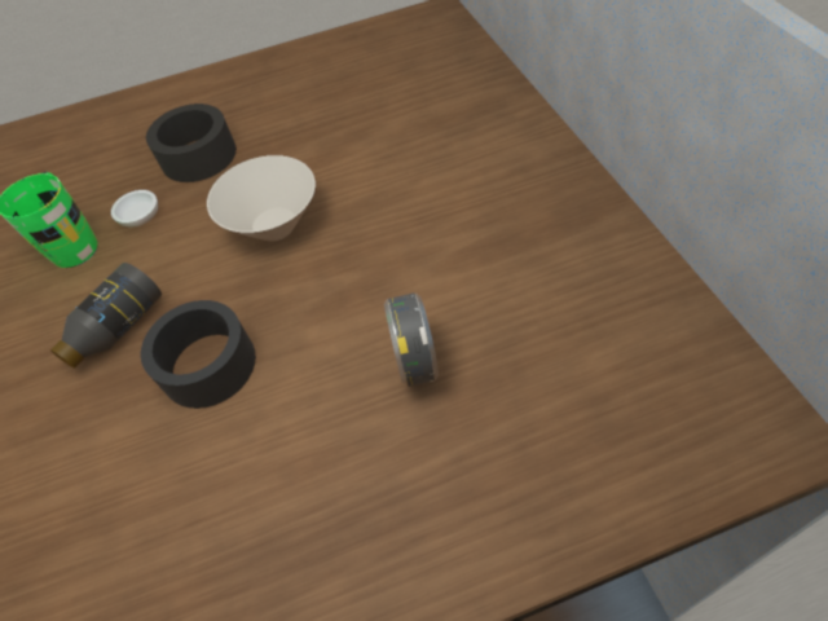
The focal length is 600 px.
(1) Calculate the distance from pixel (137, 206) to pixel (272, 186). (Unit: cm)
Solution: 19
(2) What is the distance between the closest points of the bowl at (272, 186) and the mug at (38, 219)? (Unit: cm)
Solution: 16
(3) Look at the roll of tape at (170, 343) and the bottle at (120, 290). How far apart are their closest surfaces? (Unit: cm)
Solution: 5
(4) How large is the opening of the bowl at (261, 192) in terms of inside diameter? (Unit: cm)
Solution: 12
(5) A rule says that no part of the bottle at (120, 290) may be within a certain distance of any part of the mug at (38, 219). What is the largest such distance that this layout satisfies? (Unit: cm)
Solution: 9
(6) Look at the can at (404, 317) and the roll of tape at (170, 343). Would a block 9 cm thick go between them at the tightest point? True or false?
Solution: True.
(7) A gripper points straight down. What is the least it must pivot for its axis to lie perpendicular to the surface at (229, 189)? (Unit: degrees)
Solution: 57
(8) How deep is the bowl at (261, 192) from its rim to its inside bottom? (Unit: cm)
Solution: 5
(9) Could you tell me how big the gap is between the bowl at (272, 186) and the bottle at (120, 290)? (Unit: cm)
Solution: 9
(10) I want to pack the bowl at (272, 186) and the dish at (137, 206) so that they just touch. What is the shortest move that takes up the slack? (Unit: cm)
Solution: 11
